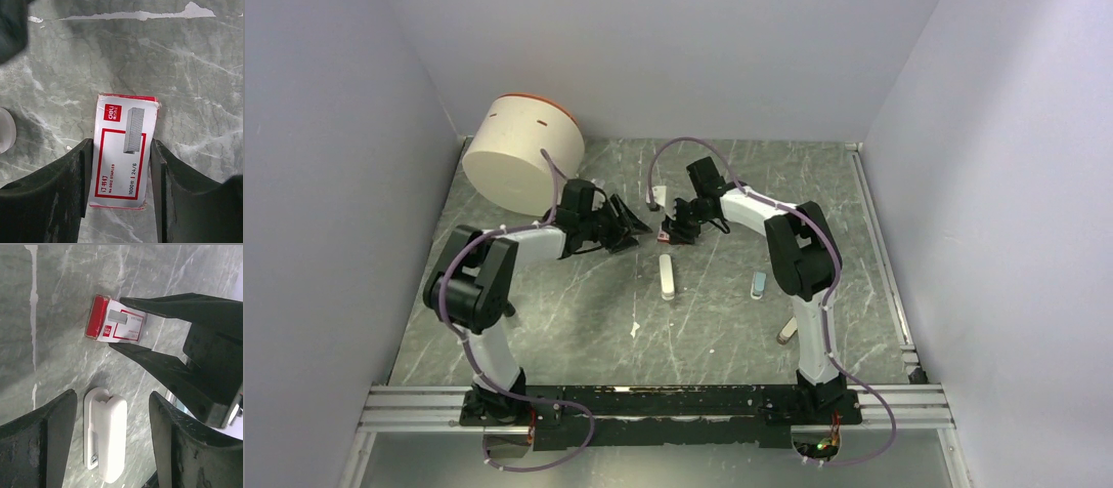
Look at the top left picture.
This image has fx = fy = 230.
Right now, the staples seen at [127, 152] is 0.011 meters from the gripper tips.
